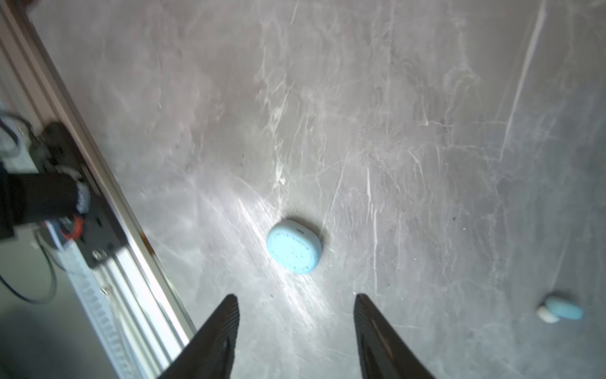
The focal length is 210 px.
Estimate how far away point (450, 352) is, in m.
0.210
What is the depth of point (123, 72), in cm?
27.7
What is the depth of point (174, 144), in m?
0.266
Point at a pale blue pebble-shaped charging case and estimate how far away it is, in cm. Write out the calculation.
Pixel: (293, 243)
Endpoints: (269, 232), (318, 260)
Size in pixels = sqrt((318 - 269)^2 + (260 - 232)^2) = 56 px
True size: about 5.5 cm
Distance = focal length * true size / size in pixels = 210 * 5.5 / 56 = 20.6 cm
